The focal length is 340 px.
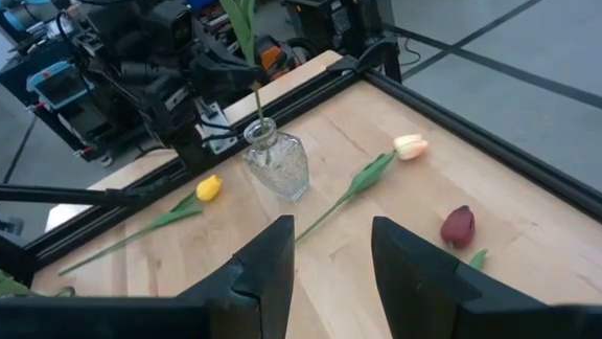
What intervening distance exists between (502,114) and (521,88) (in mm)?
226

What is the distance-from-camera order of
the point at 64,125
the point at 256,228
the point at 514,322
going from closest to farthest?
the point at 514,322, the point at 256,228, the point at 64,125

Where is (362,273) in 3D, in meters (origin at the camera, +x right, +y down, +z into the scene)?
(0.072, 0.123, 0.398)

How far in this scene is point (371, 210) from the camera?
1.499 ft

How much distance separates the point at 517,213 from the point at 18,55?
9.659 ft

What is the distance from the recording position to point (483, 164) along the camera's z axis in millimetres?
444

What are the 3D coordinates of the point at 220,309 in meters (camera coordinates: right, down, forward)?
(-0.009, 0.015, 0.036)

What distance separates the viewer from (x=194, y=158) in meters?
0.629

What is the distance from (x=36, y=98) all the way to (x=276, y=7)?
2.503 meters

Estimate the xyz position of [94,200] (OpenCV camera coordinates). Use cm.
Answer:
(-36.3, 5.4, 59.1)

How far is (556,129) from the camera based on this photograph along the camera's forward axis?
59.25 inches

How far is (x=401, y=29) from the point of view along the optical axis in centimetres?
263.3

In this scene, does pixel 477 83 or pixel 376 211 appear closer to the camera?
pixel 376 211

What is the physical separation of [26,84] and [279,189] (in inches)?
97.81

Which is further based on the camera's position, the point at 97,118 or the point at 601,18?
the point at 97,118

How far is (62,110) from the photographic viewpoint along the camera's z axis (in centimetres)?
233.3

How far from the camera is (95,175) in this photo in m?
2.558

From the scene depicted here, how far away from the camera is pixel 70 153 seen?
9.847 feet

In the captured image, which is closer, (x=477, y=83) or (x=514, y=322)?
(x=514, y=322)

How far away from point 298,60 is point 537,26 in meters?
1.518

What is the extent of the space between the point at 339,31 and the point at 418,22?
2.803 feet

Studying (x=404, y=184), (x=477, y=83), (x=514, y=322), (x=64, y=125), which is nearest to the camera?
(x=514, y=322)

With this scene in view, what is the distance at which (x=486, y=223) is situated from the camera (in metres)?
0.387
